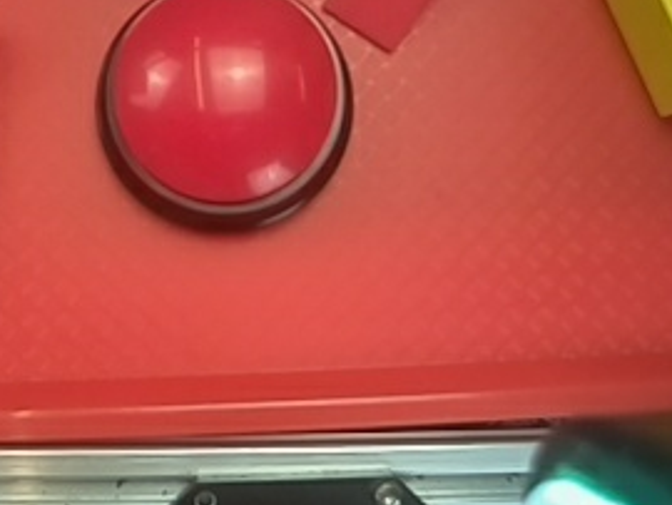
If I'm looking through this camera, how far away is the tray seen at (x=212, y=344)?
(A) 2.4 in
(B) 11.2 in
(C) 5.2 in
B
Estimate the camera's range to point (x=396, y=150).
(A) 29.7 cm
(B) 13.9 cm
A
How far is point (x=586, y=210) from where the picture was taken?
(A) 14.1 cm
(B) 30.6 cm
B
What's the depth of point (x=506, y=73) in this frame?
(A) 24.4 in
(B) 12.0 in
B
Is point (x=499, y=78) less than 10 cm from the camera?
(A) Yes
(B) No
B
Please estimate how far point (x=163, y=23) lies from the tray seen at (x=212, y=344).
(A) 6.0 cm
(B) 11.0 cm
B
